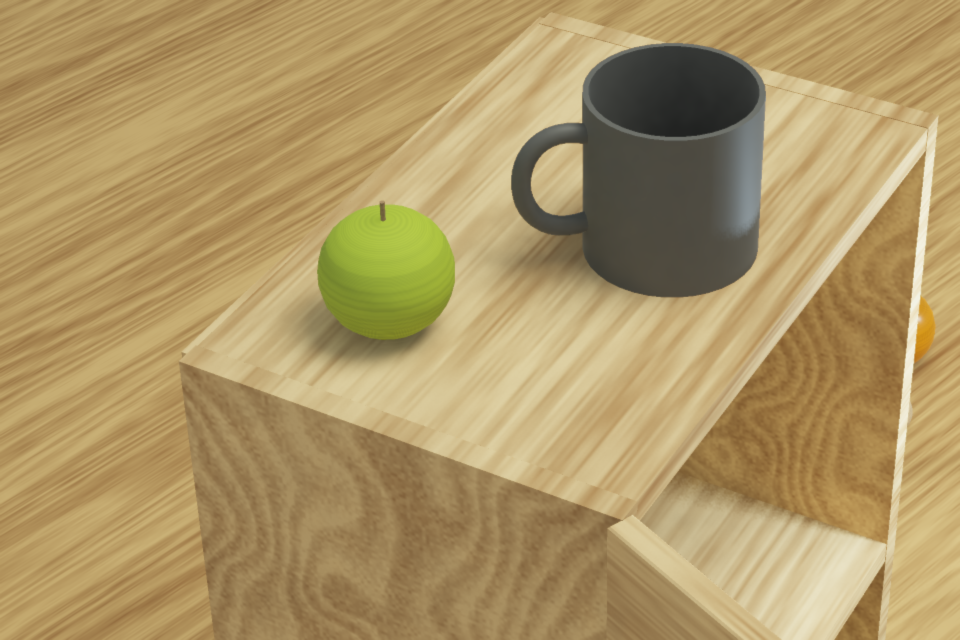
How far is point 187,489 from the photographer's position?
2019 millimetres

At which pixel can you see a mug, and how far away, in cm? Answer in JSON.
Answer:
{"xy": [660, 185], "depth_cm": 115.6}

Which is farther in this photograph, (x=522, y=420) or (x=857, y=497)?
(x=857, y=497)

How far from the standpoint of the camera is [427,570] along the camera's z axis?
3.791 feet

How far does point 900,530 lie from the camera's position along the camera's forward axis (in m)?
1.957

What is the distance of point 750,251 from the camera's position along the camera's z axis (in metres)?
1.205

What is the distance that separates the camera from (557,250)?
1.229 metres

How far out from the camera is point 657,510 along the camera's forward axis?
151.8 centimetres

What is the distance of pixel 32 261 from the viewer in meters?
2.279

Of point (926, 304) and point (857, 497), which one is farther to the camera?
point (926, 304)

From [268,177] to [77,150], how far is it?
20.0 centimetres

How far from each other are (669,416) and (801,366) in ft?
1.107

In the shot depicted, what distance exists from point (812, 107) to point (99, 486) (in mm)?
890

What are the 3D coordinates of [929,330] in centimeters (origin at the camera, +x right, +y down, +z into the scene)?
(38.0, 0.9, 208.9)

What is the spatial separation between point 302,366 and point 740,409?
40.9 centimetres

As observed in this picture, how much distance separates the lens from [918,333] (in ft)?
6.825

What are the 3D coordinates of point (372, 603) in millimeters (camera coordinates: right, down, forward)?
(-52, 137, 1191)

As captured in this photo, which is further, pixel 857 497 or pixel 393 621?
pixel 857 497
